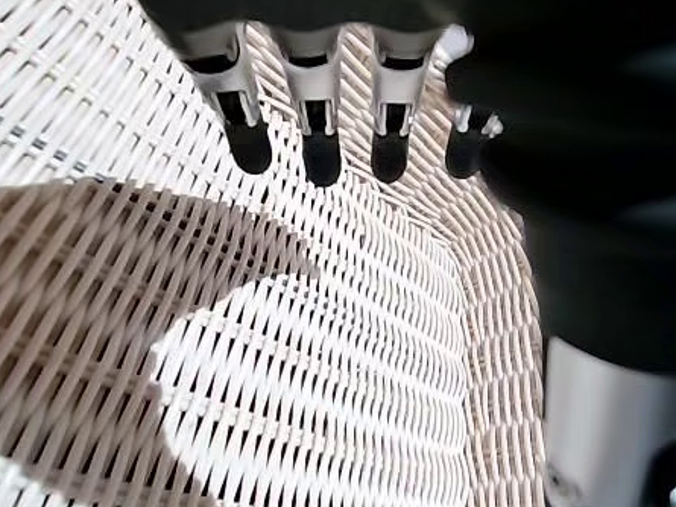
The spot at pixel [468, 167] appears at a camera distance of 0.151 meters.
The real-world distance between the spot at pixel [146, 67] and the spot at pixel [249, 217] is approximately 0.061 meters.
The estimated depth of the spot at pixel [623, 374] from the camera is 0.058 meters.
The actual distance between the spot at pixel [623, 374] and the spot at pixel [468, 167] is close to 0.101 meters.
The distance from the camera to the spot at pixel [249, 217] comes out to 0.181 meters.
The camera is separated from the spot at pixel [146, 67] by 0.172 meters.
